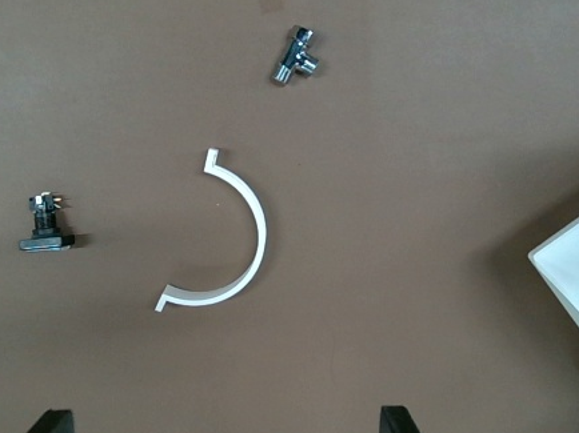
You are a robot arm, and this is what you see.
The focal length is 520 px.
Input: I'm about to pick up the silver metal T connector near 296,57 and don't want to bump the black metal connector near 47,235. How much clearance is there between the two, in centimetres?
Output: 27
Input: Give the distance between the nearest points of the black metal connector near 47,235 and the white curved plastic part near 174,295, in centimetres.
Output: 11
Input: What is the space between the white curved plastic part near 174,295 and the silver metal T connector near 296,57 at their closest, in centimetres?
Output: 10
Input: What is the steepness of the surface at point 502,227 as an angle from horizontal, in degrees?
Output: 0
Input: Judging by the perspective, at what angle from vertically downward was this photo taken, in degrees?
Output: 11
